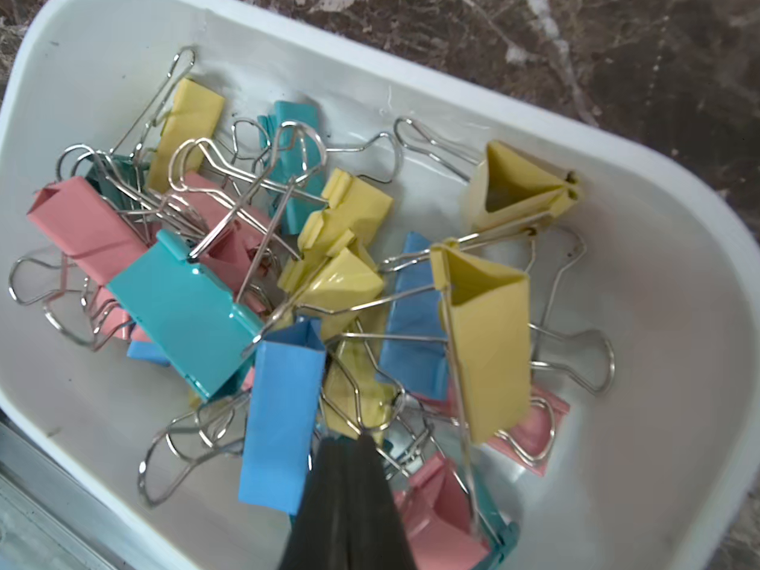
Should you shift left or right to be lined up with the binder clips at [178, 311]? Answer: Left.
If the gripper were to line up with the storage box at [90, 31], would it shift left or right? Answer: Left.
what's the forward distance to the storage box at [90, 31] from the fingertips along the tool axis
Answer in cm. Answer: 10.7 cm.
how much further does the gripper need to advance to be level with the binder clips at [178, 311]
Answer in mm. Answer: 43 mm.
